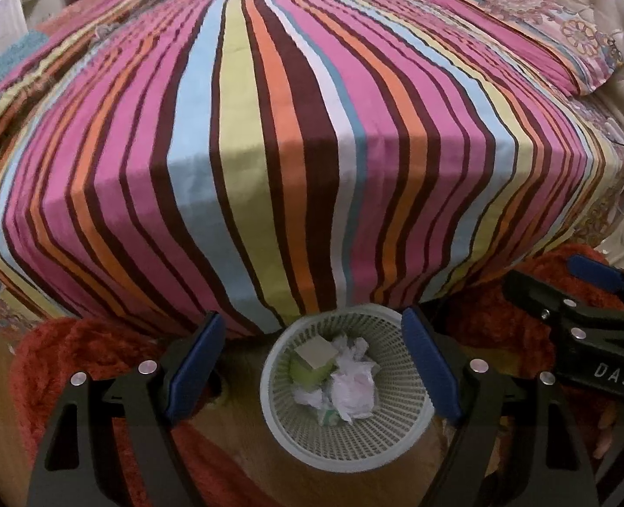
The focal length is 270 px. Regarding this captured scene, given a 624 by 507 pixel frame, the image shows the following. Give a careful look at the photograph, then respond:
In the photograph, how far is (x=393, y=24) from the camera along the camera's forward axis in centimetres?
28.8

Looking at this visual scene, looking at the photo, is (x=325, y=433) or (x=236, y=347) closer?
(x=325, y=433)

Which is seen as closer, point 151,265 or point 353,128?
point 353,128

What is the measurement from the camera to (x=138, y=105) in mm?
173

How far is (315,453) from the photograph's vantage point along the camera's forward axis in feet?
0.973

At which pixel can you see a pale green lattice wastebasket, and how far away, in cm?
(347, 446), 33.2 cm

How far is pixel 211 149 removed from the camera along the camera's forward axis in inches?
6.24

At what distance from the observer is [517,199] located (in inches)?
9.36

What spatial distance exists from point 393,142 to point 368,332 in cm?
34.6

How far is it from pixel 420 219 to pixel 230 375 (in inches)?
20.13

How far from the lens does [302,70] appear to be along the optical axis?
7.44 inches

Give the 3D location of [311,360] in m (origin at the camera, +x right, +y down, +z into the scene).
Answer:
(-0.001, 0.163, 0.385)

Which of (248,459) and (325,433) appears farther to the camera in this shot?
(248,459)

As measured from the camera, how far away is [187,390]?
0.071 metres

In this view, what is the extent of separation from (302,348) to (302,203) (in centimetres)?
26.4

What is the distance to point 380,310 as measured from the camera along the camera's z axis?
1.233 feet

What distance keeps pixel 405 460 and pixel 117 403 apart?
644mm

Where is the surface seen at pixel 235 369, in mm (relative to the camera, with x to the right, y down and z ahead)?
(-170, 259, 540)
